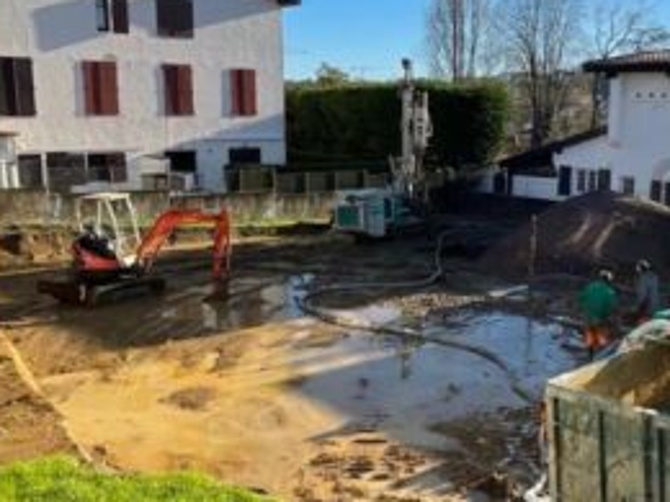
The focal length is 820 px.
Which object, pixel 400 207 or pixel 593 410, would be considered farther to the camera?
pixel 400 207

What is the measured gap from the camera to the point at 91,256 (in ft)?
59.4

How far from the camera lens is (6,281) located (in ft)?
69.3

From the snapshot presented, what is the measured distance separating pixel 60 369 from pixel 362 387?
504cm

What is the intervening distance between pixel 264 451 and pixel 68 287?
29.9ft

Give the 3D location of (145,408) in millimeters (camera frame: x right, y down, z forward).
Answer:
(-2563, 2205, 12013)

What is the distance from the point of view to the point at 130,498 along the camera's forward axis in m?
7.02

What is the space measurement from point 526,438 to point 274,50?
2486 centimetres

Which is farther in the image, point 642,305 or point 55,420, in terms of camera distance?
point 642,305

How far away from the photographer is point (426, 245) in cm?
2473

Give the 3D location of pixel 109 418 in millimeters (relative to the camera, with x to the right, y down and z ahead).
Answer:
(-2943, 2256, 11600)

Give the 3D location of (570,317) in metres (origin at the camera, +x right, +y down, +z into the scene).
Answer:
(4.84, 1.36, 16.15)

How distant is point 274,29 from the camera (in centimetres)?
3238

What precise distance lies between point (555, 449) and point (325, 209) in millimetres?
22783

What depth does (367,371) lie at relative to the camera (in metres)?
13.3

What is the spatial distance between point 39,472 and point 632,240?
16.5 metres

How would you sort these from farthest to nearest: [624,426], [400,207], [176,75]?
[176,75] → [400,207] → [624,426]

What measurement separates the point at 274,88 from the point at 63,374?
20.9 meters

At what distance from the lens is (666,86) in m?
25.5

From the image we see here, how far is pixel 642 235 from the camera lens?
20.4 meters

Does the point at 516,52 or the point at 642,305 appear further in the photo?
the point at 516,52

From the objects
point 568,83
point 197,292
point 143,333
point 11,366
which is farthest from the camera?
point 568,83

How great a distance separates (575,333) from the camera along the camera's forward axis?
1516 centimetres
